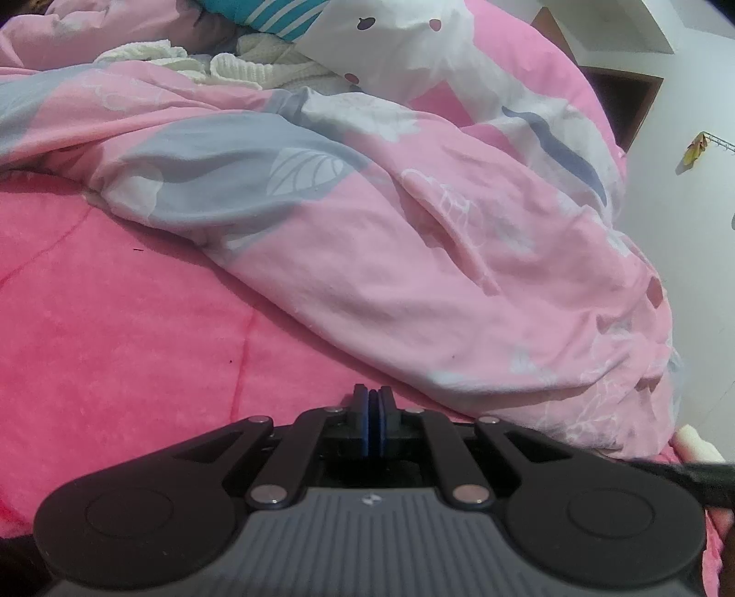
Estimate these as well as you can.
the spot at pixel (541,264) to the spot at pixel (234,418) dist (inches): 11.7
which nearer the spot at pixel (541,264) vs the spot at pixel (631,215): spot at pixel (541,264)
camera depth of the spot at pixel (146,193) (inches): 6.8
